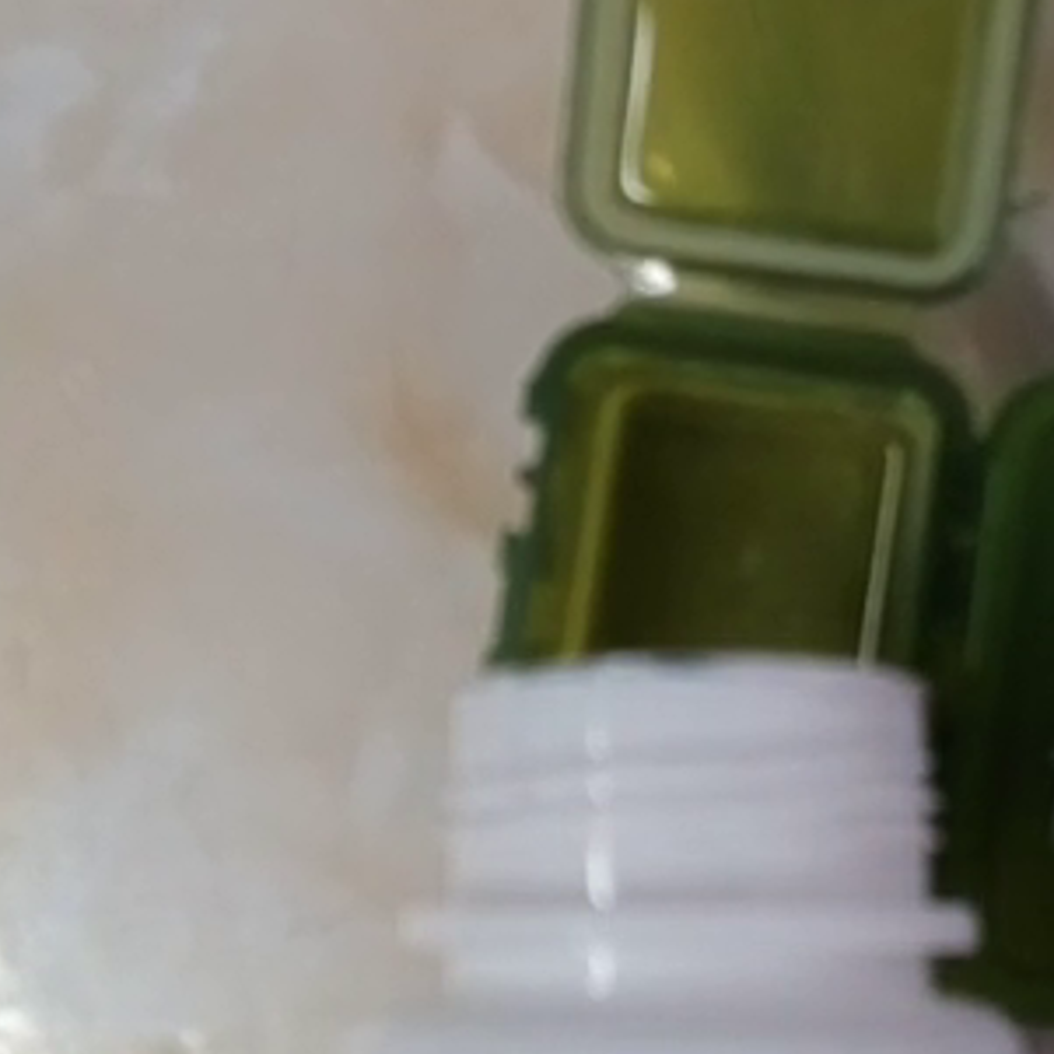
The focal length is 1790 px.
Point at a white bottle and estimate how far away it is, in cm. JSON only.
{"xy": [691, 926], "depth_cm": 7.5}
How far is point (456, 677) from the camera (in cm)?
13.3
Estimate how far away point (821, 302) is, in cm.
11.6
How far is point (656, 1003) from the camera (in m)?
0.07
